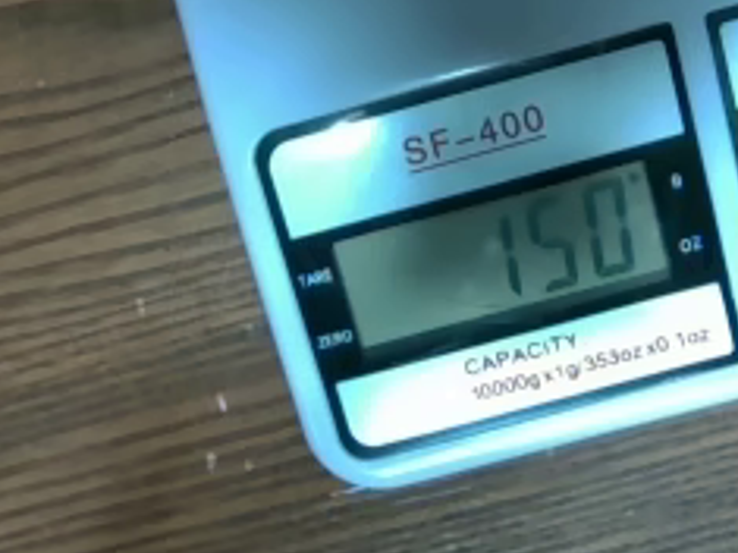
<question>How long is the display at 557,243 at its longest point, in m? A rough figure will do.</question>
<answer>about 0.05 meters</answer>
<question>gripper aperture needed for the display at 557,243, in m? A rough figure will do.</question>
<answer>about 0.02 meters</answer>
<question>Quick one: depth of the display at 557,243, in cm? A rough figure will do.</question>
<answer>about 16 centimeters</answer>
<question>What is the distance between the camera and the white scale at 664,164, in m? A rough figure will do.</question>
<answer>about 0.16 meters</answer>
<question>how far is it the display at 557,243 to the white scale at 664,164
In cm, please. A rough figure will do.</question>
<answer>about 2 centimeters</answer>
